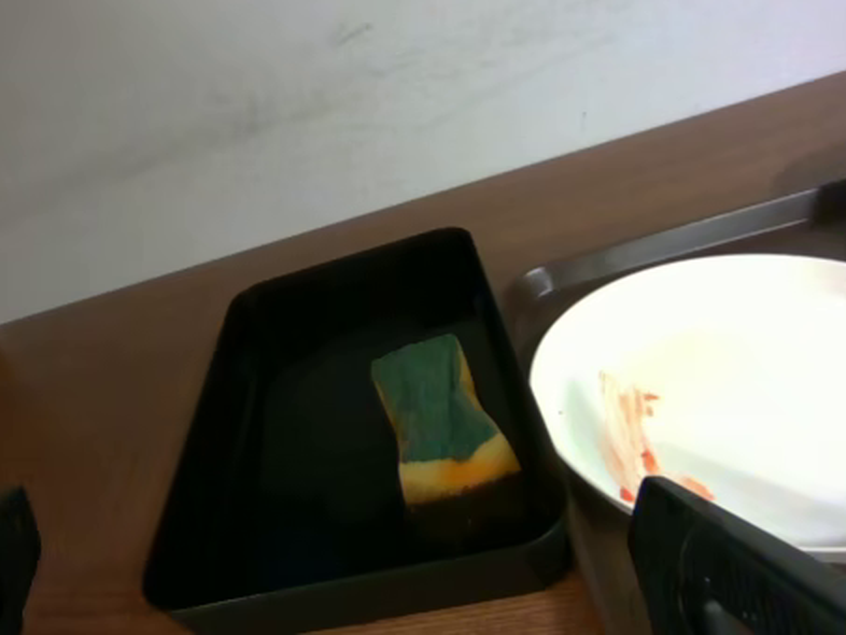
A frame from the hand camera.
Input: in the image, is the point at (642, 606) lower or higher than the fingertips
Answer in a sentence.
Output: In the image, the point at (642, 606) appears lower than the fingertips.
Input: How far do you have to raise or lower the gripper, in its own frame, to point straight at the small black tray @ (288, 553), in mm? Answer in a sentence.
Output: Jog 177 mm down.
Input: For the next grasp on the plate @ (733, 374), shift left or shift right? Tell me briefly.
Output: right
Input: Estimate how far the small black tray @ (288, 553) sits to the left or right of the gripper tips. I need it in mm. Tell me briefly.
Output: Just about 25 mm left.
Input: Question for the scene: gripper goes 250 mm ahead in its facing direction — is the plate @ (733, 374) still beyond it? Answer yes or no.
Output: no
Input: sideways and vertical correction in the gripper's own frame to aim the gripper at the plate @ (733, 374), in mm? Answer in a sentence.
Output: Go 198 mm right and 94 mm down.
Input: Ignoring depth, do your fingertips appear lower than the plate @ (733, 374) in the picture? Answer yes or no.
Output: Yes.
